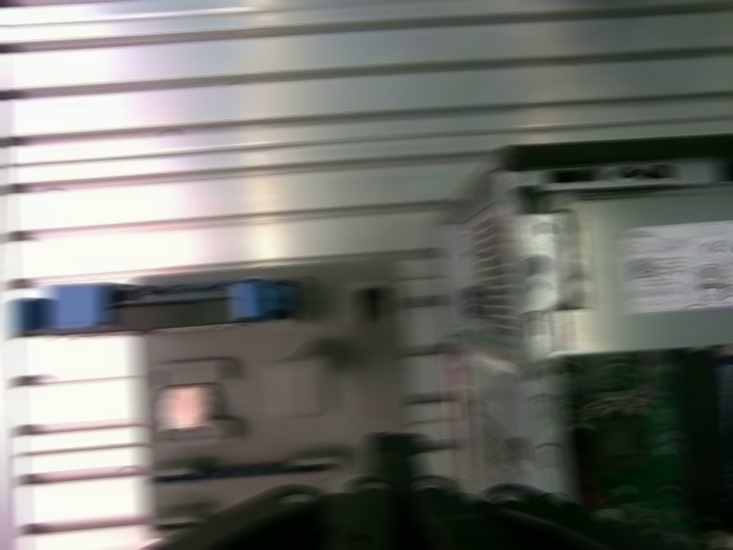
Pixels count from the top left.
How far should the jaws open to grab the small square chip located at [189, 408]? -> 3.5 cm
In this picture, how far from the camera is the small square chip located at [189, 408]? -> 35.4 cm
